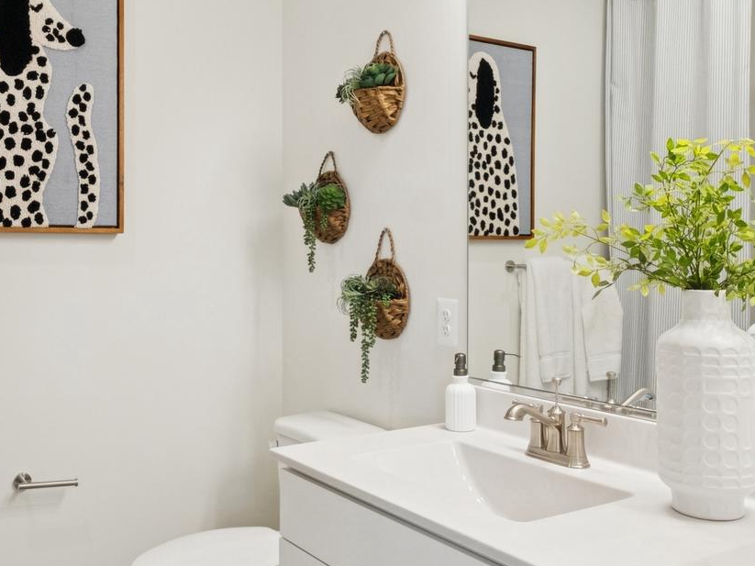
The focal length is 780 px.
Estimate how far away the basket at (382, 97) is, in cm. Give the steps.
Opposite edges: (393, 38), (356, 118)
Real span: about 25.4 cm
Span in pixels = sqrt((393 - 356)^2 + (118 - 38)^2) = 88 px
Distance = focal length * real span / span in pixels = 780 * 25.4 / 88 = 225.1 cm
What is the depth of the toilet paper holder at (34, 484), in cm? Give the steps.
Opposite edges: (11, 483), (80, 483)
Real span: about 20.5 cm
Span in pixels = 80 - 11 = 69 px
Distance = focal length * real span / span in pixels = 780 * 20.5 / 69 = 231.7 cm
